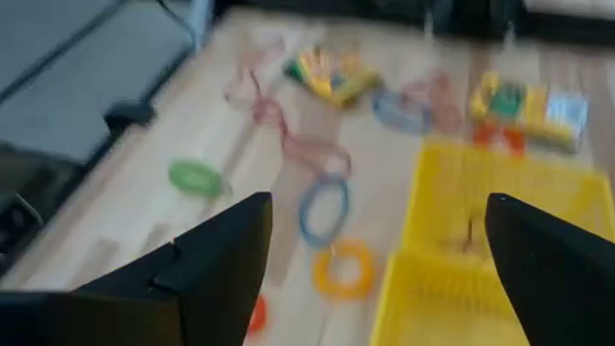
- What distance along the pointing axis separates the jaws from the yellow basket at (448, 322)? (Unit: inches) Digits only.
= 5.8
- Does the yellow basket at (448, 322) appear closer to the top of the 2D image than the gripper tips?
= no
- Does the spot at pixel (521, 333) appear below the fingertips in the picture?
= yes
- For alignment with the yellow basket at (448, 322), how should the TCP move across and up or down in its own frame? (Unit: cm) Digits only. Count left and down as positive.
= -7.1, 18.4
